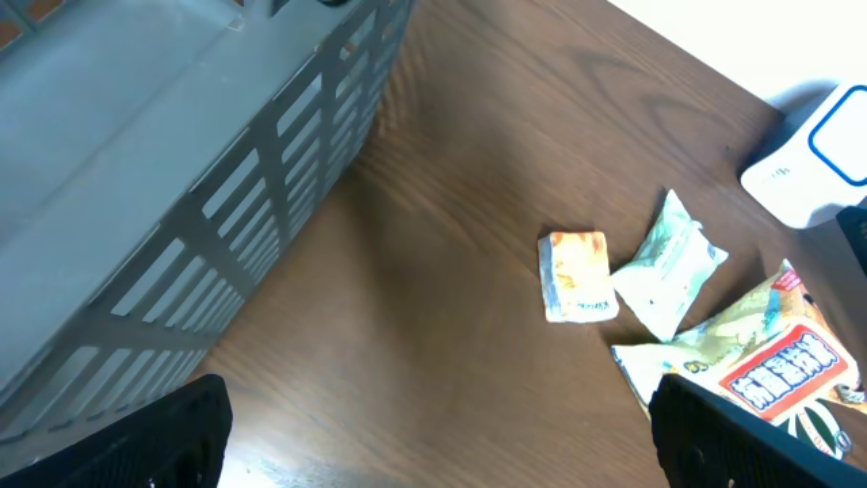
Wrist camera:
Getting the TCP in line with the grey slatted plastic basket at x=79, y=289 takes 2.5 inches left and 1.2 inches up.
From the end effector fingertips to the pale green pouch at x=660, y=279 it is 13.2 inches.
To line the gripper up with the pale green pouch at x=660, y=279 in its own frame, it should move 7.5 inches right and 4.6 inches down.
